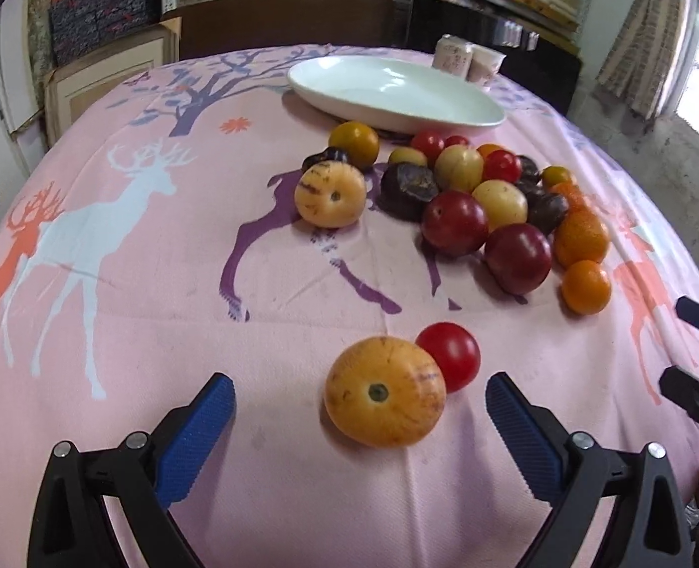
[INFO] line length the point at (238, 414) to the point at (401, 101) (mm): 364
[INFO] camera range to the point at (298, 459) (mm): 106
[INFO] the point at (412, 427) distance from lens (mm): 94
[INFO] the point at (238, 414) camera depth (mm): 114
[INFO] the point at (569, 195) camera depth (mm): 193
